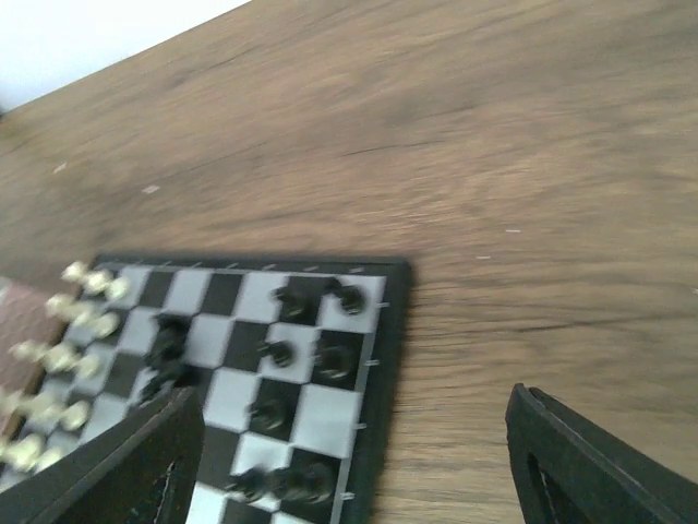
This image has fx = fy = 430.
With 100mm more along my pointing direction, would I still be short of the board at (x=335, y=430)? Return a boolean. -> False
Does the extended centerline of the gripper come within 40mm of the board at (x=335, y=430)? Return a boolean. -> False
